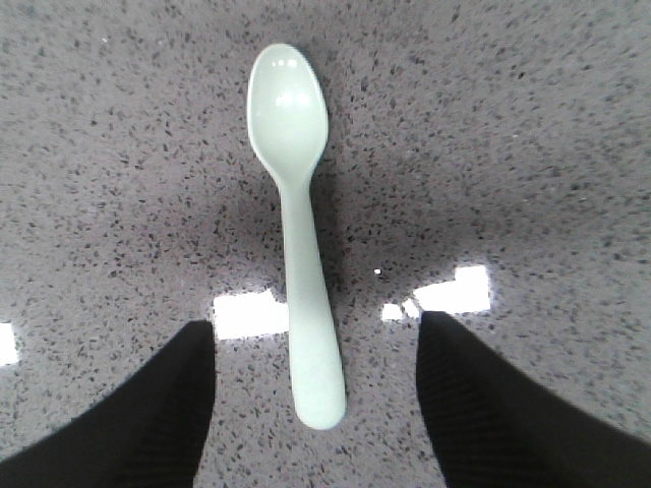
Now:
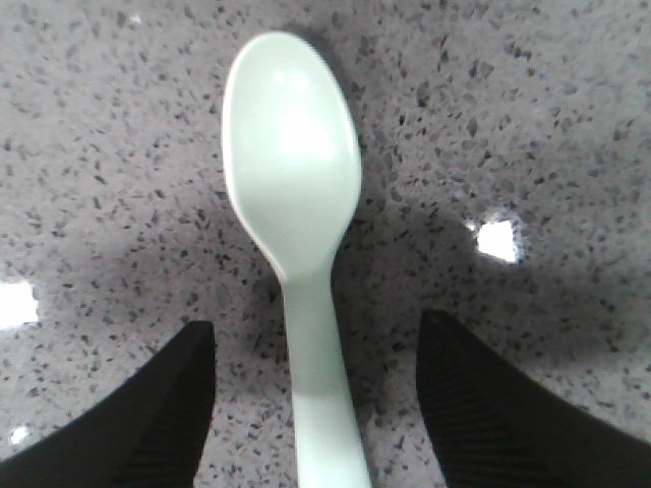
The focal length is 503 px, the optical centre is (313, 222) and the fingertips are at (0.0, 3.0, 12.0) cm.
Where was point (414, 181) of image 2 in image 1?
[360, 135]
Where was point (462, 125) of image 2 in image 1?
[387, 102]
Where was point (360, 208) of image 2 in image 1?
[328, 151]
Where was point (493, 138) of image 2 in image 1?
[405, 110]
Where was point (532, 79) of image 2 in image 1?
[425, 76]
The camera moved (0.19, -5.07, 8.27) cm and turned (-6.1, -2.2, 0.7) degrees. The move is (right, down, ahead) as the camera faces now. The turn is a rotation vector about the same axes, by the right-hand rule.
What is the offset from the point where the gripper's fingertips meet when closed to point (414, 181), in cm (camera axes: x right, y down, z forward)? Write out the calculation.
Same point in image 1: (360, 135)
Lens distortion: small
Without the rotation = (360, 135) rotated by (6.1, 2.2, -0.7) degrees = (380, 77)
Disparity in y = 77 - 181 = -104 px
Pixels from centre = 77 - 222 = -145 px
Depth = (focal length × move down - pixels from centre × move ahead) / disparity = (503 × (-5.07) - (-145) × 8.27) / (-104) = (-2550.21 - (-1199.15)) / (-104) = -1351.06 / (-104) = 13.0 cm
Right of the camera = (x - centre x) × depth / focal length = (414 - 313) × 13.0 / 503 = 2.6 cm
Down from the camera = (y - centre y) × depth / focal length = (181 - 222) × 13.0 / 503 = -1.1 cm
Offset = (right, down, depth) - fingertips = (2.6, -1.1, 13.0) - (0.0, 3.0, 12.0) = (2.6, -4.1, 1.0) cm
If I closed now, would that point be between the fingertips? no
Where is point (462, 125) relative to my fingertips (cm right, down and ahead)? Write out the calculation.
Same point in image 1: (387, 102)
Lens distortion: small
Without the rotation = (387, 102) rotated by (6.1, 2.2, -0.7) degrees = (408, 42)
Disparity in y = 42 - 125 = -83 px
Pixels from centre = 42 - 222 = -180 px
Depth = (focal length × move down - pixels from centre × move ahead) / disparity = (503 × (-5.07) - (-180) × 8.27) / (-83) = (-2550.21 - (-1488.6)) / (-83) = -1061.61 / (-83) = 12.8 cm
Right of the camera = (x - centre x) × depth / focal length = (462 - 313) × 12.8 / 503 = 3.8 cm
Down from the camera = (y - centre y) × depth / focal length = (125 - 222) × 12.8 / 503 = -2.5 cm
Offset = (right, down, depth) - fingertips = (3.8, -2.5, 12.8) - (0.0, 3.0, 12.0) = (3.8, -5.5, 0.8) cm
If I closed now, would that point be between the fingertips? no
